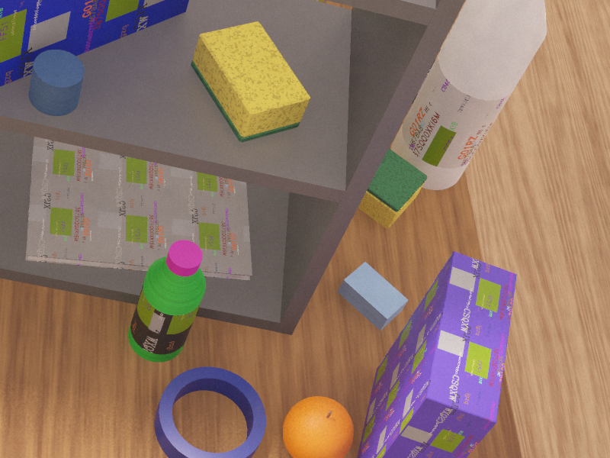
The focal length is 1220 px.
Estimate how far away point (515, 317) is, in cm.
252.9
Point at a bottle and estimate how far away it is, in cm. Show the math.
Location: (168, 303)
Opposite edges: (141, 291), (197, 310)
Size in the image = sqrt((197 - 141)^2 + (310 - 291)^2) = 59 px
True size: about 5.3 cm
Depth = focal length * true size / size in the image = 1220 * 5.3 / 59 = 109.6 cm
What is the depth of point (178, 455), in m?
1.087
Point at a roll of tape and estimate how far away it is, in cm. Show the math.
Location: (217, 385)
Opposite edges: (155, 412), (264, 412)
Size in the image = 264 - 155 = 109 px
True size: about 10.2 cm
Depth = focal length * true size / size in the image = 1220 * 10.2 / 109 = 114.2 cm
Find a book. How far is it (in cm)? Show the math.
Location: (132, 212)
Opposite edges: (29, 198), (248, 218)
Size in the image = sqrt((248 - 29)^2 + (218 - 198)^2) = 220 px
True size: about 22.1 cm
Depth = focal length * true size / size in the image = 1220 * 22.1 / 220 = 122.6 cm
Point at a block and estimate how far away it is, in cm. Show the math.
Location: (372, 295)
Opposite edges: (349, 274), (395, 316)
Size in the image = sqrt((395 - 349)^2 + (316 - 274)^2) = 62 px
True size: about 6.4 cm
Depth = focal length * true size / size in the image = 1220 * 6.4 / 62 = 125.9 cm
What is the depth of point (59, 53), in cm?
98.8
